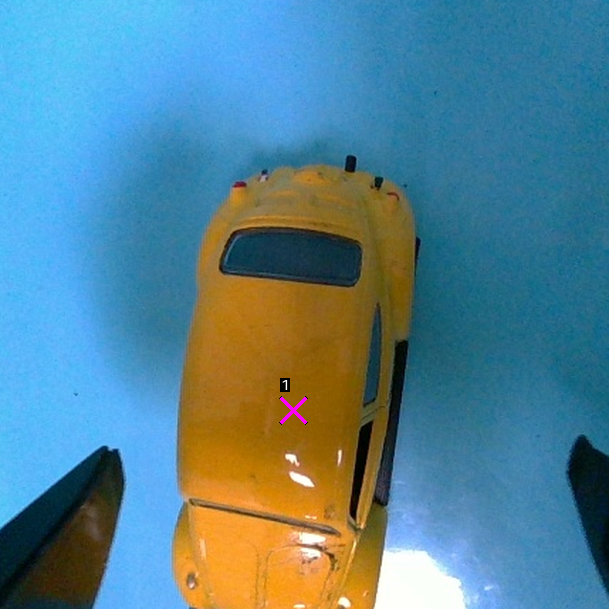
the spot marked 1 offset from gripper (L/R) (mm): left by 8
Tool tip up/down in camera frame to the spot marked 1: up
